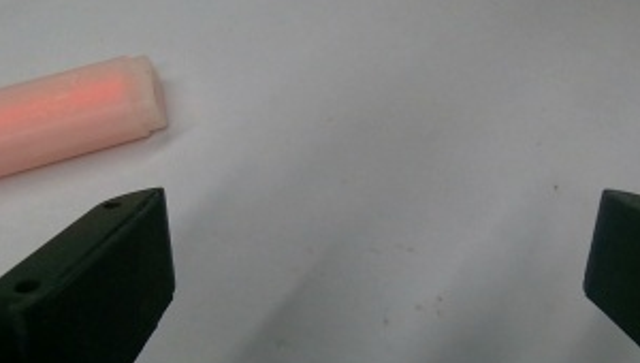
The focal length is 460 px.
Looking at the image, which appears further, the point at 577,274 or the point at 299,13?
the point at 299,13

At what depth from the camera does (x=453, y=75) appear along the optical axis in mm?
153

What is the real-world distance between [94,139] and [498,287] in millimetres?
126

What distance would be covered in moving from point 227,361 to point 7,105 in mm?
102

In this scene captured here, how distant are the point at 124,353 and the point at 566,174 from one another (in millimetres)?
124

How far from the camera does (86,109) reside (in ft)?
0.470

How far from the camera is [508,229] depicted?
0.128 metres

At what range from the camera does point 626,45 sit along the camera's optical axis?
0.498ft

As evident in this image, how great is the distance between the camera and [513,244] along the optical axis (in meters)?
0.126

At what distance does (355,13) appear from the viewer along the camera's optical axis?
169 millimetres

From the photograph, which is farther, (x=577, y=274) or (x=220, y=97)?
(x=220, y=97)

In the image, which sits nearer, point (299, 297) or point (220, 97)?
point (299, 297)

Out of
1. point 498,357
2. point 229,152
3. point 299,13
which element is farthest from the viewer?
point 299,13

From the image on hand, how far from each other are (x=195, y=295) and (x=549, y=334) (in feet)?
0.313

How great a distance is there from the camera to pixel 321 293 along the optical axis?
0.126 metres

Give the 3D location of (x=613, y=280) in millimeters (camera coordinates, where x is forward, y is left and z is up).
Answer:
(76, -50, -17)

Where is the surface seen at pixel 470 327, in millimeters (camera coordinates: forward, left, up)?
(118, -40, -38)

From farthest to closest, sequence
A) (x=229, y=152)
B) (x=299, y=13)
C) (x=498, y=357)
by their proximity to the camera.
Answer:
(x=299, y=13), (x=229, y=152), (x=498, y=357)

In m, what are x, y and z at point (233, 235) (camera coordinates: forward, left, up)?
(0.136, 0.025, -0.016)

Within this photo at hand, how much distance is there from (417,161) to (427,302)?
4.3 cm

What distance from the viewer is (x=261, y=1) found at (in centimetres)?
17.5

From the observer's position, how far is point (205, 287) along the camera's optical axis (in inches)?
5.11

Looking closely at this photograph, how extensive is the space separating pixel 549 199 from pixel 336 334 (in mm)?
72
